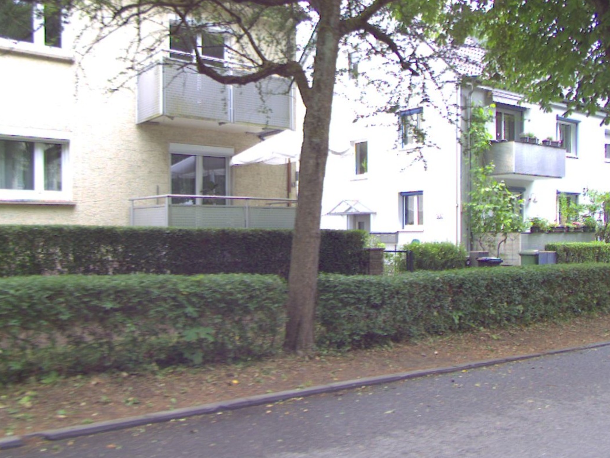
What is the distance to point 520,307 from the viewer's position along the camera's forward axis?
999 cm

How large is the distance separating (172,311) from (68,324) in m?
1.02

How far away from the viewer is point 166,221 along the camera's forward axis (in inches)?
387

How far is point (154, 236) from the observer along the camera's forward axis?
963 cm

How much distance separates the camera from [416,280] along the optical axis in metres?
8.24

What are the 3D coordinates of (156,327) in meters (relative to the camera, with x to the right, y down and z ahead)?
(-1.55, 0.98, 5.87)

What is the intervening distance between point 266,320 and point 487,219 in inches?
591

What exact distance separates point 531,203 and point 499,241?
15.1 feet

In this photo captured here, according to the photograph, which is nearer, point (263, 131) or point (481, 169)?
point (263, 131)

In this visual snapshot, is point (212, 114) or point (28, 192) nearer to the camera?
point (28, 192)

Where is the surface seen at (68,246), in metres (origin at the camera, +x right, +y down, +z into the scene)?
(-3.71, 0.26, 8.67)

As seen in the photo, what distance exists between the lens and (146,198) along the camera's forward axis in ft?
42.0

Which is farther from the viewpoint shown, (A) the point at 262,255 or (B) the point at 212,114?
(B) the point at 212,114

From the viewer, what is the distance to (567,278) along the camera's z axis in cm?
1105

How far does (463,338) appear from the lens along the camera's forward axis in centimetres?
842

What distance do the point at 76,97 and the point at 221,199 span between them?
421 cm

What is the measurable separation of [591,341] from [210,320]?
6.25m

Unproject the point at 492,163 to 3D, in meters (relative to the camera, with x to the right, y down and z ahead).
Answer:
(6.37, -2.15, 20.53)

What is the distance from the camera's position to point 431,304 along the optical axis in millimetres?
8623

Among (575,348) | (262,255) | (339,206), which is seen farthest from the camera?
(339,206)

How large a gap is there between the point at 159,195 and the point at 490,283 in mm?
7353

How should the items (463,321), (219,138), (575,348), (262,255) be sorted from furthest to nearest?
(219,138), (262,255), (463,321), (575,348)

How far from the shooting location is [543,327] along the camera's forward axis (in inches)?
378
